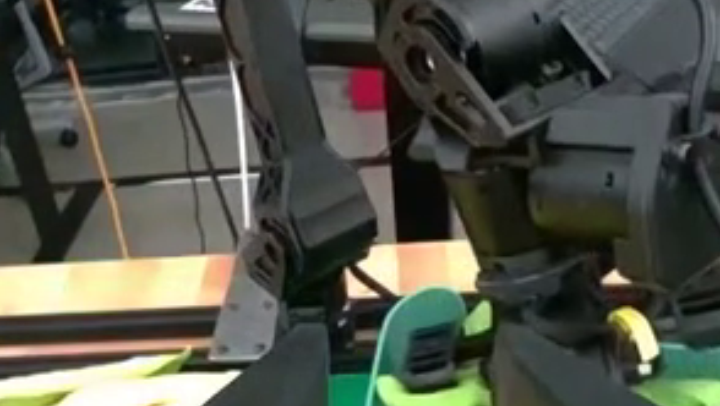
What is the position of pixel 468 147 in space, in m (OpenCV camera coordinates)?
(0.050, -0.025, 0.371)

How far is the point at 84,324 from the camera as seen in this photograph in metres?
0.674

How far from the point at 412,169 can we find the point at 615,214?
0.633 meters

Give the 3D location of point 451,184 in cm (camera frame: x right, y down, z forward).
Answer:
(4.4, -0.9, 38.7)

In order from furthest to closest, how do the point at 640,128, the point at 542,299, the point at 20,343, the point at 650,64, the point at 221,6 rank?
the point at 650,64, the point at 20,343, the point at 221,6, the point at 542,299, the point at 640,128

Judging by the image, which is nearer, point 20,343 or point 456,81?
point 456,81

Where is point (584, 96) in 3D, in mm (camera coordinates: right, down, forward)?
(99, -47, 360)

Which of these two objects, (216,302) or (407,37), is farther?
(216,302)

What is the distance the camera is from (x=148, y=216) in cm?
252.1

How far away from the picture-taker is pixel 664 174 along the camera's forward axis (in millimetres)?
316

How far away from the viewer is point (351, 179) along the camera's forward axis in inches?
22.47

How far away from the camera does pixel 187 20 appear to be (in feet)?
3.175

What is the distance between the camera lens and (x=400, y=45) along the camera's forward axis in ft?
1.257

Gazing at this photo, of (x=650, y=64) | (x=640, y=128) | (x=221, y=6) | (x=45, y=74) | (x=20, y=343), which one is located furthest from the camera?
(x=45, y=74)

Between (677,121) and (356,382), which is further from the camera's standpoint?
(356,382)

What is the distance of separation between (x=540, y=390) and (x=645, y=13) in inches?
38.18

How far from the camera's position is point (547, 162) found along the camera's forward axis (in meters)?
0.348

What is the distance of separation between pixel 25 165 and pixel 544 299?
2057 mm

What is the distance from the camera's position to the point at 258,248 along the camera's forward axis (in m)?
0.584

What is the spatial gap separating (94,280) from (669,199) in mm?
580

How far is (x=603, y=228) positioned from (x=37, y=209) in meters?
2.223

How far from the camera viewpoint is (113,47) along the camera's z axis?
10.714 ft

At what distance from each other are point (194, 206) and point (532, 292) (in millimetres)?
2177
